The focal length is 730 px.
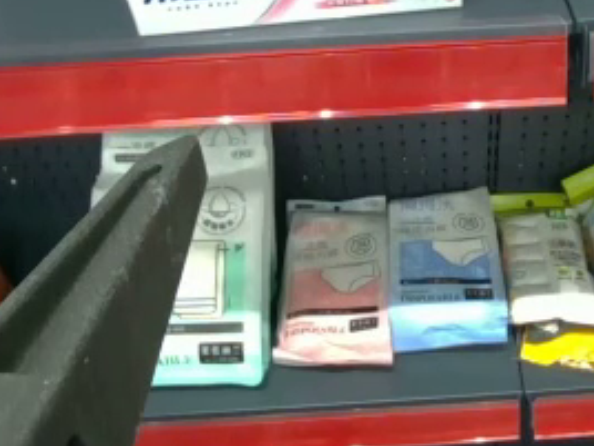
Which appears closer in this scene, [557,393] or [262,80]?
[262,80]

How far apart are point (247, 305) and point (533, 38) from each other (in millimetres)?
437

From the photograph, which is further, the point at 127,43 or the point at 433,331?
the point at 433,331

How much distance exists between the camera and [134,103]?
426 millimetres

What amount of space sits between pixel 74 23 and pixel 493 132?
49.2 cm

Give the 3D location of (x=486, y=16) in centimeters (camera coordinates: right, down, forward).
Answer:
(10.6, -11.5, 39.4)

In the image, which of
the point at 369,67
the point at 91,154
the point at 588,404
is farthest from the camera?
the point at 91,154

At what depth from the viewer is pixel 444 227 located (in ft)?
2.602

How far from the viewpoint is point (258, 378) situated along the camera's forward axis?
0.735m

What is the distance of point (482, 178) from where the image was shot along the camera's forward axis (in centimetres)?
83.7

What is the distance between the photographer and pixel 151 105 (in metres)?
0.426

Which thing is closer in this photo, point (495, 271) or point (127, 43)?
point (127, 43)

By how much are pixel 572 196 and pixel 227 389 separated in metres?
0.426

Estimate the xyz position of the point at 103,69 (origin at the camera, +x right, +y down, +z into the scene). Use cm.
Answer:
(-10.3, -8.4, 42.0)

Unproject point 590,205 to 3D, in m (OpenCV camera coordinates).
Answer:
(0.333, -0.019, 0.794)

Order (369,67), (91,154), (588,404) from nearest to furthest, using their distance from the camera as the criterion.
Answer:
1. (369,67)
2. (588,404)
3. (91,154)

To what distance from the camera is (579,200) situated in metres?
0.802

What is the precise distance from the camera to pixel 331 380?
733 millimetres

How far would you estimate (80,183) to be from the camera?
0.895 metres

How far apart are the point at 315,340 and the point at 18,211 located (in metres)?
0.410

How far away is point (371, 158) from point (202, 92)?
17.09 inches

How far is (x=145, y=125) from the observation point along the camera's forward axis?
426mm

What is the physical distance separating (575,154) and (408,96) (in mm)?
477
